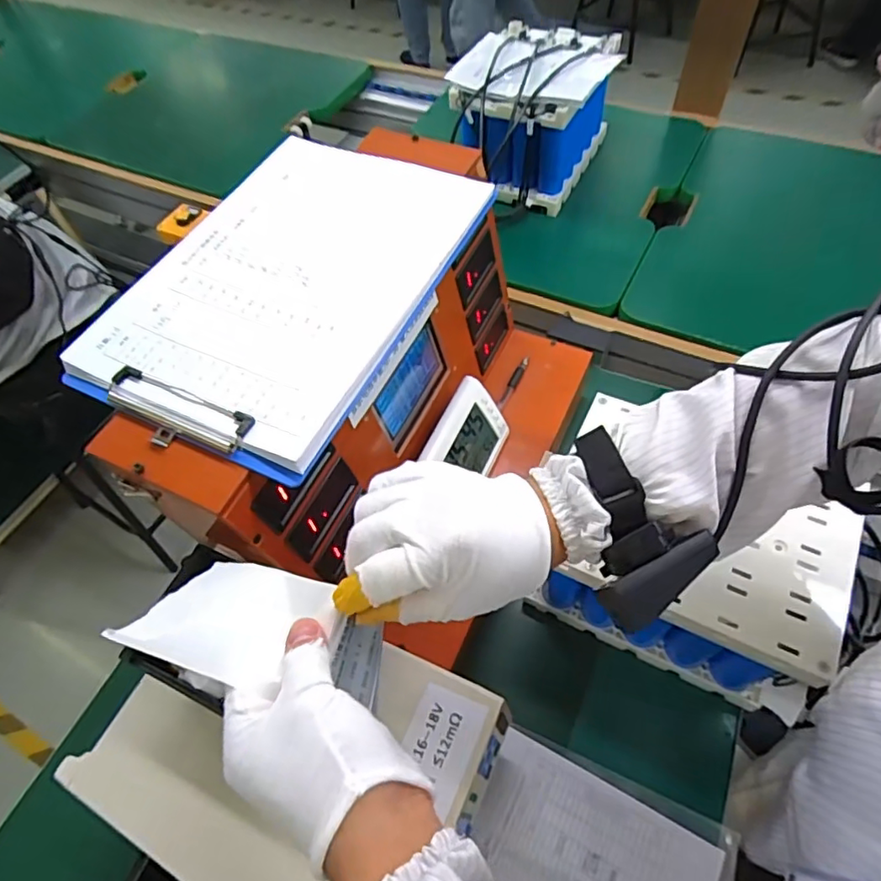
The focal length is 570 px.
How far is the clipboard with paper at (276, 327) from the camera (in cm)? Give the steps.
Endpoints: (395, 161), (201, 443)
Physical span ≈ 26.6 cm
Span in the image = √((395 - 201)² + (443 - 161)²) = 342 px
Distance from the camera = focal length · physical span / span in the image = 570 · 26.6 / 342 = 44.3 cm
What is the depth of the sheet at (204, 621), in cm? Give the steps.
Endpoints: (102, 635), (333, 586)
Physical span ≈ 13.6 cm
Span in the image = √((333 - 102)² + (635 - 586)²) = 236 px
Distance from the camera = focal length · physical span / span in the image = 570 · 13.6 / 236 = 32.8 cm
